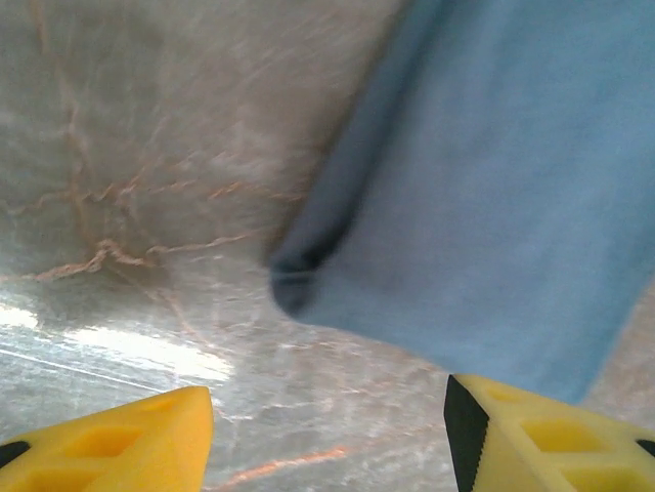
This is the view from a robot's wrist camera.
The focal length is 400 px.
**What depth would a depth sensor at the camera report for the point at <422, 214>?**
About 14.3 centimeters

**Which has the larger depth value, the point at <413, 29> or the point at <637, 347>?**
The point at <637, 347>

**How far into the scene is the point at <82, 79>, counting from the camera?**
About 8.7 centimeters

